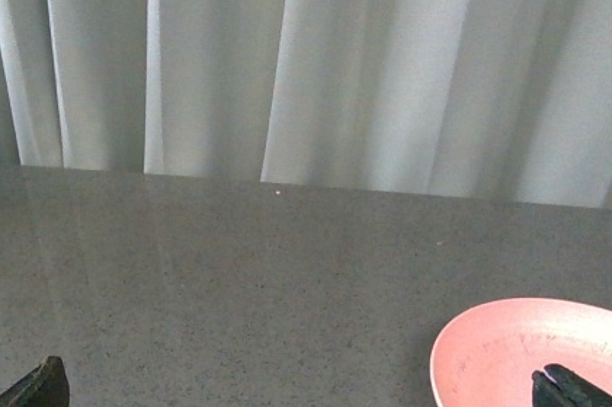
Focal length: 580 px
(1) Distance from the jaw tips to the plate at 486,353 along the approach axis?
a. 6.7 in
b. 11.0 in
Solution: b
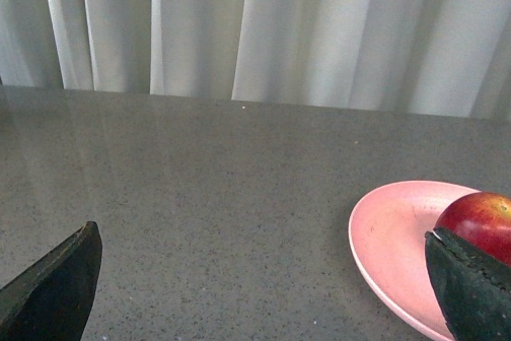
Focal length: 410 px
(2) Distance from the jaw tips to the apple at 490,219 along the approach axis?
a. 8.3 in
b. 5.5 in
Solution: a
